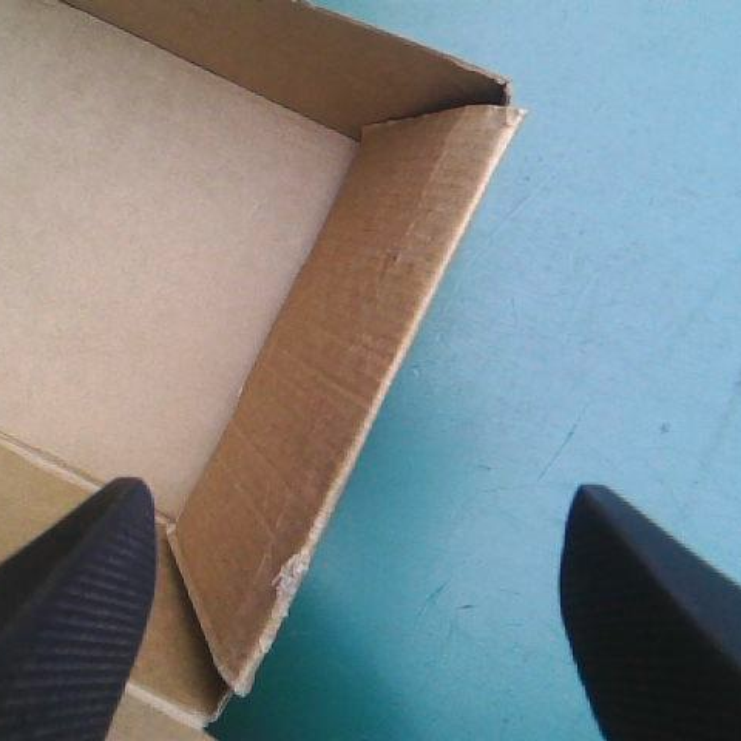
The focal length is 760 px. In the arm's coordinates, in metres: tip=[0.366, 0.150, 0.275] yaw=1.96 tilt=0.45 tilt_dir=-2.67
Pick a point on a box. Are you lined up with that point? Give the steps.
Box: pixel (161, 227)
Going straight down, the gripper lands at: (367, 451)
Offset right in the image ~ -0.088 m
Offset up in the image ~ 0.091 m
Image right, in the arm's axes = (cos(yaw), sin(yaw)) = (cos(1.96), sin(1.96)) = (-0.379, 0.925)
Image up, in the arm's axes = (-sin(yaw), cos(yaw)) = (-0.925, -0.379)
Move = offset right * image right + offset up * image up = -0.088 * (-0.379, 0.925) + 0.091 * (-0.925, -0.379) = (-0.051, -0.116) m
Goal = tip + move = (0.366, 0.150) + (-0.051, -0.116) = (0.315, 0.034) m
Length of the move = sqrt((-0.051)**2 + (-0.116)**2) = 0.127 m
Lined up (within 0.02 m)? 0.127 >= 0.02, so no
